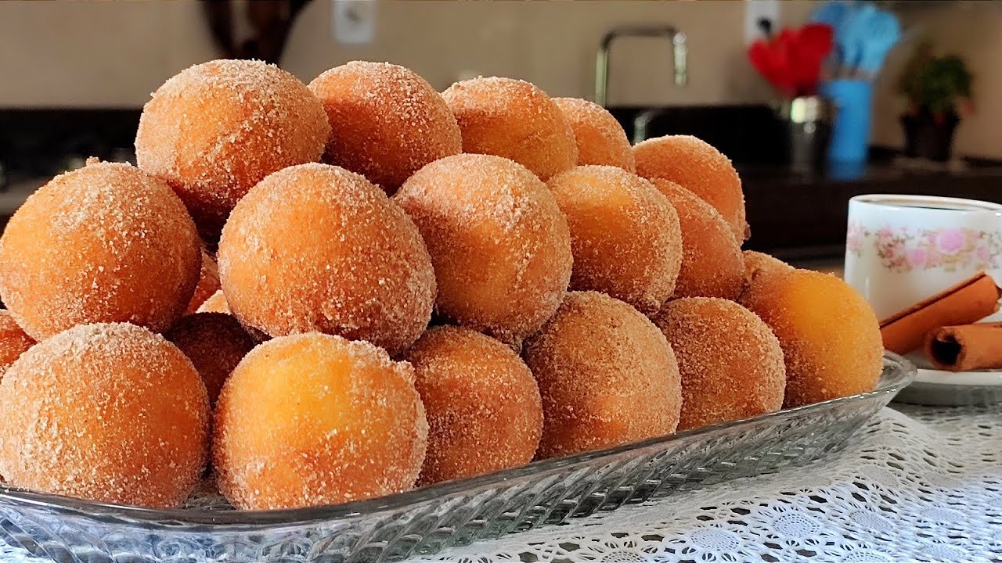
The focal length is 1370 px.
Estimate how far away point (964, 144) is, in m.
2.444
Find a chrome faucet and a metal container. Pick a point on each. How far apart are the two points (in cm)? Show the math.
Chrome faucet: at (639, 32), depth: about 235.3 cm
Metal container: at (807, 131), depth: about 230.5 cm
Gap across the image: about 32.8 cm
Depth gap = 235.3 - 230.5 = 4.8 cm
Straight-line distance = sqrt(gap across the image^2 + depth gap^2) = sqrt(32.8^2 + 4.8^2) = 33.1 cm
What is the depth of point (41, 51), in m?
2.006
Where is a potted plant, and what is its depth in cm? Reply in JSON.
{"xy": [933, 102], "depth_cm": 239.6}
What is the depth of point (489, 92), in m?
1.181
